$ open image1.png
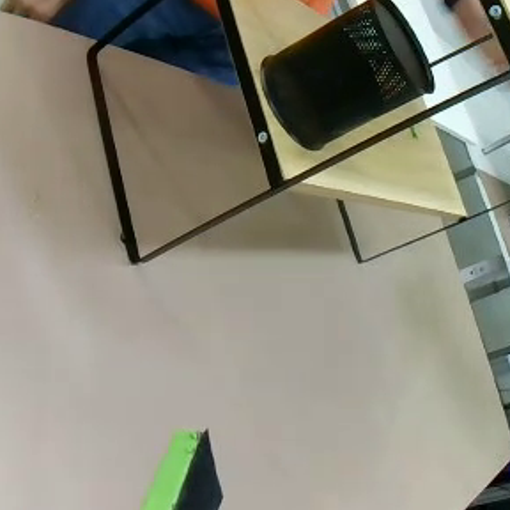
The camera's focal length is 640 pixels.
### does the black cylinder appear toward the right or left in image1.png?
right

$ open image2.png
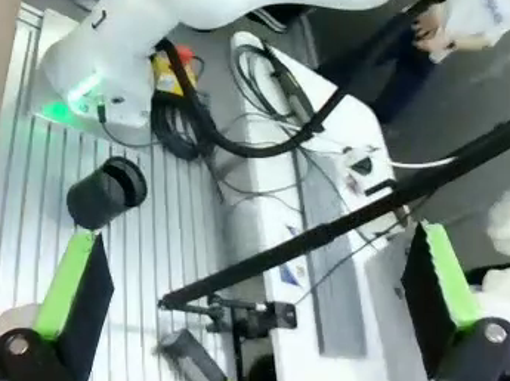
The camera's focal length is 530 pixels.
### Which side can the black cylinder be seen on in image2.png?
left

